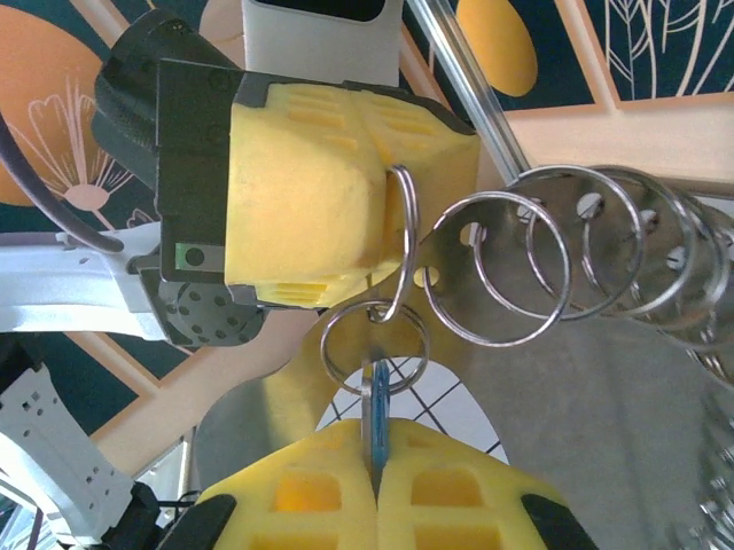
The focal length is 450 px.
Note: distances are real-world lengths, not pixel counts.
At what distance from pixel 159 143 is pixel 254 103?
55mm

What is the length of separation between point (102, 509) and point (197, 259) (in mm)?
451

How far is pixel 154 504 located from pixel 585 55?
2.468 ft

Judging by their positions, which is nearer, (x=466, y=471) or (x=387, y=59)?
(x=466, y=471)

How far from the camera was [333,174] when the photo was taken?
0.071 m

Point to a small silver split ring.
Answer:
(373, 344)

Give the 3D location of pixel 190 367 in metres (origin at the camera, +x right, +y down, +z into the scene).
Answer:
(-0.311, 0.155, 0.800)

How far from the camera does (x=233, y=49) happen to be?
2.234 feet

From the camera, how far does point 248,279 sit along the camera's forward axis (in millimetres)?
83

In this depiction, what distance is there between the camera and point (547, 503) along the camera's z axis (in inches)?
2.38

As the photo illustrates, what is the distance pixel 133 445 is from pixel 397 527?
907 mm

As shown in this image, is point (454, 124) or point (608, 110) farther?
point (608, 110)

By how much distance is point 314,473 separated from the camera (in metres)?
0.071

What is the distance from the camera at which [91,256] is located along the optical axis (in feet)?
0.868

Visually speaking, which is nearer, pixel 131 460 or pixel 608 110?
pixel 608 110

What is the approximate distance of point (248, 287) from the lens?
0.087m

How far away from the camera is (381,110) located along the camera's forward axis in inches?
4.11

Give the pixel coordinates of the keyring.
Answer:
(574, 251)

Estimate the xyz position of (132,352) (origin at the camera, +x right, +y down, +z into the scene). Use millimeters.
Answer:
(-397, 123, 763)
